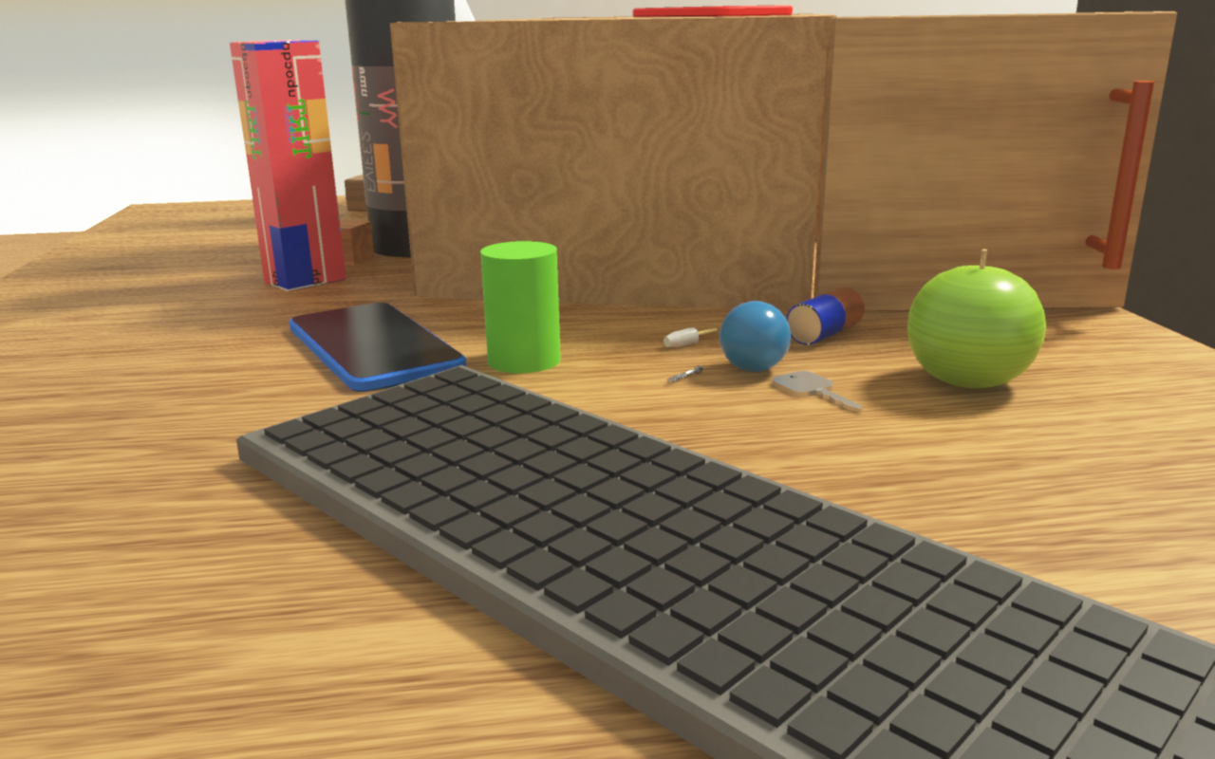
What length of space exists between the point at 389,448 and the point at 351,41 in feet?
1.589

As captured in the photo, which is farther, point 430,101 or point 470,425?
point 430,101

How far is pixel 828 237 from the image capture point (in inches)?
24.71

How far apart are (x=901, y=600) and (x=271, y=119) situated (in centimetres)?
56.1

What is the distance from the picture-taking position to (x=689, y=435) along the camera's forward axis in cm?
46.7

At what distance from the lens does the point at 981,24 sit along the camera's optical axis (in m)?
0.582

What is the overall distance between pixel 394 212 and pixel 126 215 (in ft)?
1.276

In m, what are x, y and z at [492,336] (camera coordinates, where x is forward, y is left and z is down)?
(0.551, 0.066, -0.025)

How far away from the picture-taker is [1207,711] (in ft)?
0.836

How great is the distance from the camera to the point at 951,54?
0.588m

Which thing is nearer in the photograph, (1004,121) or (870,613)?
(870,613)

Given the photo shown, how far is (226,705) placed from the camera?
0.946 ft

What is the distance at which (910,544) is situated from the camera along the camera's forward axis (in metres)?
0.339

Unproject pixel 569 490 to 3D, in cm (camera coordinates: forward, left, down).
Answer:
(37.9, 1.5, 4.3)

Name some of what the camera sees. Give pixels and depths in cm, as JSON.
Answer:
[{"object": "phone", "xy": [374, 345], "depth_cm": 57.6}, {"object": "keyboard", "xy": [736, 588], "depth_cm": 31.2}]

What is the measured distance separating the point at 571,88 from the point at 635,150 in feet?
0.189

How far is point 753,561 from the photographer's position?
1.075ft

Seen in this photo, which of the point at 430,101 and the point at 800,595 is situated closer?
the point at 800,595
